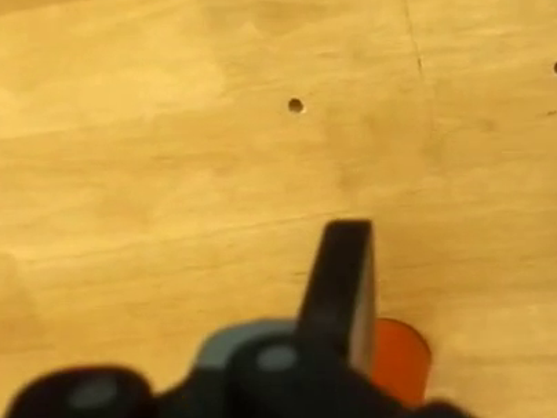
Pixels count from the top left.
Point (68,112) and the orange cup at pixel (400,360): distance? 10.2 inches
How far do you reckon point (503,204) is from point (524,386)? 4.9 inches
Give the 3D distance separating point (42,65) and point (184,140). 3.9 inches
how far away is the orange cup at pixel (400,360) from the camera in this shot 23.6 inches
